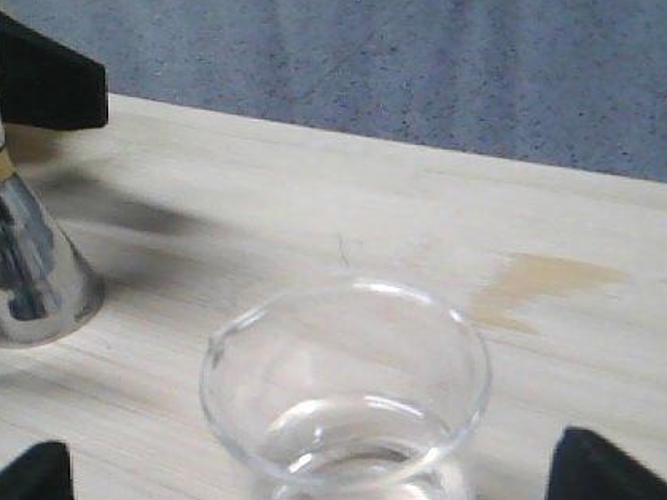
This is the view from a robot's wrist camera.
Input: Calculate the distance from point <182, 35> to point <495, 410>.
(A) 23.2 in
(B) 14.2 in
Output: (B) 14.2 in
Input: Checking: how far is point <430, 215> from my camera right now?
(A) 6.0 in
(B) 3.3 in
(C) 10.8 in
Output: (C) 10.8 in
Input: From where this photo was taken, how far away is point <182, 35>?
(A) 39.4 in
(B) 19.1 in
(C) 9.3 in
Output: (B) 19.1 in
